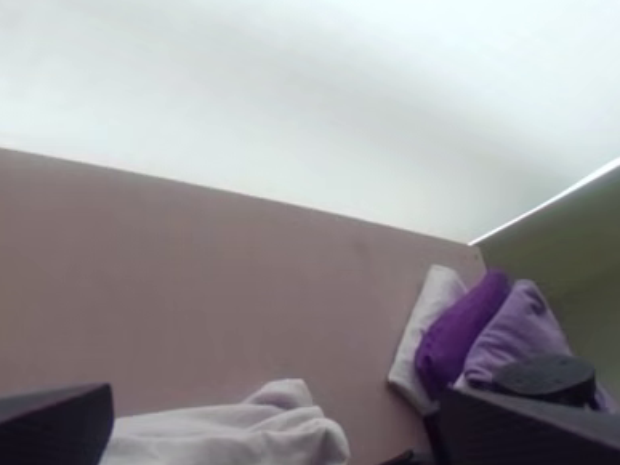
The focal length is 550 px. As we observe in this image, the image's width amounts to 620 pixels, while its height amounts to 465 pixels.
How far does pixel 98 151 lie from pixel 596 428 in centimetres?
67.0

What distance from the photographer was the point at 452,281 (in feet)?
2.348

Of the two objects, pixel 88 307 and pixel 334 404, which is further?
pixel 334 404

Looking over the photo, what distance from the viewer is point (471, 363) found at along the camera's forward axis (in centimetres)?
55.9

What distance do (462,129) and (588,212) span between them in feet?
2.143

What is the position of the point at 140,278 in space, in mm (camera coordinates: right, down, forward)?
(-144, 38, 454)

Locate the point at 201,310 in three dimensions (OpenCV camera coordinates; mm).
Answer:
(-96, 69, 480)

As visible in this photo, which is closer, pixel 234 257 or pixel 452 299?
pixel 234 257

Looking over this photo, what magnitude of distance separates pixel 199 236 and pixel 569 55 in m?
0.565

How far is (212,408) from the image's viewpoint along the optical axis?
0.416 m

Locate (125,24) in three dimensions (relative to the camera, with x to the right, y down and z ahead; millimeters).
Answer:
(-178, -207, 497)

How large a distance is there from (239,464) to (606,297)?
1857 millimetres

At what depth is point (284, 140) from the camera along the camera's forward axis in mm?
737

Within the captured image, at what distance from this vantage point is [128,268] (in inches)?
17.73

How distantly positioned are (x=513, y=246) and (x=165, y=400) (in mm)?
1120

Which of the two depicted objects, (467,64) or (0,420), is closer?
(0,420)

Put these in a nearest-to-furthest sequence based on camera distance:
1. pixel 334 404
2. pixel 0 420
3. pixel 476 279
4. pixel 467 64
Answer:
pixel 0 420, pixel 334 404, pixel 467 64, pixel 476 279

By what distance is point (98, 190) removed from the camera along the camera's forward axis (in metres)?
0.464

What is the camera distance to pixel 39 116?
0.562m

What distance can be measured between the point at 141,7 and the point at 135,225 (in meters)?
0.212

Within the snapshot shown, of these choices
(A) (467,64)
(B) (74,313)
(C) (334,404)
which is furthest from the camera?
(A) (467,64)

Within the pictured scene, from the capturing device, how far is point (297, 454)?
16.95 inches

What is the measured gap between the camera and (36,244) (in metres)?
0.400
